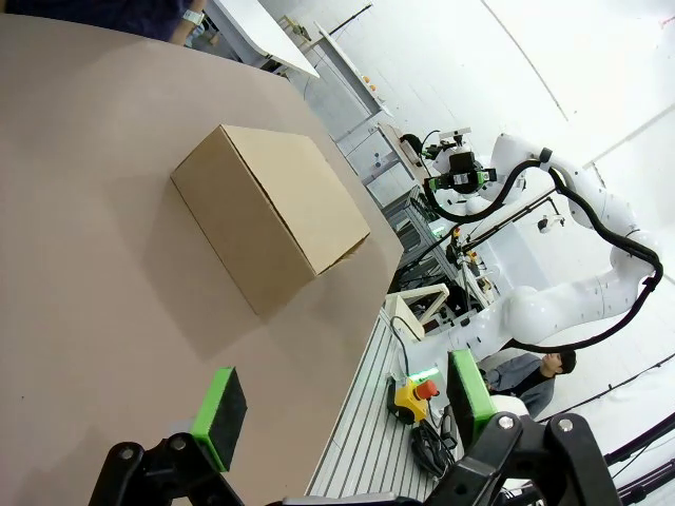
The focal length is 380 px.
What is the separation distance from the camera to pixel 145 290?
0.29m

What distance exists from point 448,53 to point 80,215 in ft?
13.67

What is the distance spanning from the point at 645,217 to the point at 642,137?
0.88m

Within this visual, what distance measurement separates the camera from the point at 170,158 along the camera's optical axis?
0.40 m

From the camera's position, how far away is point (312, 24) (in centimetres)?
382.0

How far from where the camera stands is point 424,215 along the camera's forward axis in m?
2.73

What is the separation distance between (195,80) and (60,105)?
0.968ft

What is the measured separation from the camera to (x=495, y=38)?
10.990 feet

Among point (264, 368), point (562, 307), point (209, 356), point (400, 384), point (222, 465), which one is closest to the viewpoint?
point (222, 465)

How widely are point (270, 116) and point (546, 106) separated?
380.2 cm

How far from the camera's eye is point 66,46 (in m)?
0.31

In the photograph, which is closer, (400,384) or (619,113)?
(400,384)

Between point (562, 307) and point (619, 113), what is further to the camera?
point (619, 113)

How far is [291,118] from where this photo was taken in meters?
0.84

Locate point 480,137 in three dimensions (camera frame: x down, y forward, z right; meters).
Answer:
(-1.287, 3.734, 1.496)

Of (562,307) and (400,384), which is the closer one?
(562,307)

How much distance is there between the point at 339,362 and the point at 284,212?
217 millimetres

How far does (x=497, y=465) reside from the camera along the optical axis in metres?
0.08

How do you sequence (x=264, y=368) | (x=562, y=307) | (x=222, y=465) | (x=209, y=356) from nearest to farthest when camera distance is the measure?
(x=222, y=465)
(x=209, y=356)
(x=264, y=368)
(x=562, y=307)

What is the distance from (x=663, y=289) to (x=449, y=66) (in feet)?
9.95

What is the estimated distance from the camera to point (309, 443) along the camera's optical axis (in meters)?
0.35

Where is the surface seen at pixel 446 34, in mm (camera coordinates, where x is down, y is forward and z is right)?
(-2392, 3481, 1144)

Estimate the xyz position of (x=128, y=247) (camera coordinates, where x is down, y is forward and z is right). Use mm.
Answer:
(-10, 291, -179)
